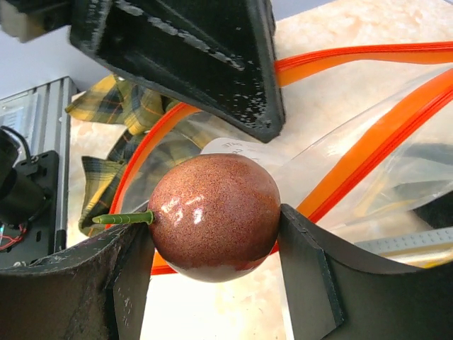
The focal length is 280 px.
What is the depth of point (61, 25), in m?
0.086
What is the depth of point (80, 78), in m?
0.589
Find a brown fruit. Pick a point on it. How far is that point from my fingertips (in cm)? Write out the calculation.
Where the fingertips would meet: at (219, 210), depth ≈ 14.9 cm
Brown fruit: at (212, 212), depth ≈ 10.8 cm
Forward = object depth − fingertip depth = 10.8 − 14.9 = -4.1 cm
Right of the fingertips ≈ -0.2 cm
Down from the fingertips ≈ -0.4 cm
Total distance = √(forward² + right² + down²) = √((-4.1)² + (-0.2)² + (-0.4)²) = 4.1 cm
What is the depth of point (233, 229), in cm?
10.8
